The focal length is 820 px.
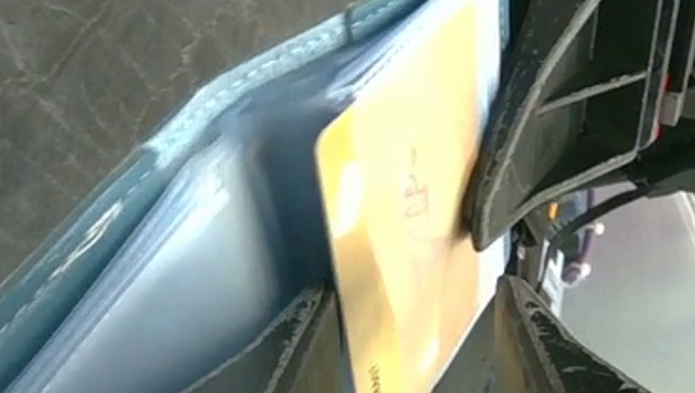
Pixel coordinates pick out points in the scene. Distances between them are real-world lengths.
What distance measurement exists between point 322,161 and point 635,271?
23.90 inches

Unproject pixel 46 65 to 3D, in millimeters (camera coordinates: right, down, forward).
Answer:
(-83, -36, 234)

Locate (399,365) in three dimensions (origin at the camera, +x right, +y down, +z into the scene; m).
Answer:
(0.011, 0.034, 0.164)

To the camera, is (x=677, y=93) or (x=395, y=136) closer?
(x=395, y=136)

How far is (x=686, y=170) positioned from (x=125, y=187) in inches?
14.82

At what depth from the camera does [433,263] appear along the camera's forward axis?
0.552 feet

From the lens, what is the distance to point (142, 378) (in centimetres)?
10.7

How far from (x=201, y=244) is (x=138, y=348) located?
0.050 feet

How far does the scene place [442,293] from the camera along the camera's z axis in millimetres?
176

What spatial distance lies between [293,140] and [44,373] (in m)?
0.04

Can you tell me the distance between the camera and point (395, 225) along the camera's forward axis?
14.7 cm

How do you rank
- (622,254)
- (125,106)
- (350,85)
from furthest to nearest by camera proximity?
(622,254), (125,106), (350,85)

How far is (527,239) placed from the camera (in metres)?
0.45

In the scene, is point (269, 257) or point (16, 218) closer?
point (269, 257)

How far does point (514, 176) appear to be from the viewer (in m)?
0.18

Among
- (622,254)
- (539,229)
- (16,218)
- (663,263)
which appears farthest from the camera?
(663,263)

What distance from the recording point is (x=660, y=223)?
0.77 m

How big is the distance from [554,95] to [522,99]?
20 millimetres

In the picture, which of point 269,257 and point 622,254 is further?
point 622,254

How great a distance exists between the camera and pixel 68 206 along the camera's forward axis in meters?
0.23

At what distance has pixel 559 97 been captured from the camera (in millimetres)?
196

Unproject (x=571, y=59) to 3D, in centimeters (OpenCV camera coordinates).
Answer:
(5.8, -3.5, 20.5)

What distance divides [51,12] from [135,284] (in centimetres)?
16.0
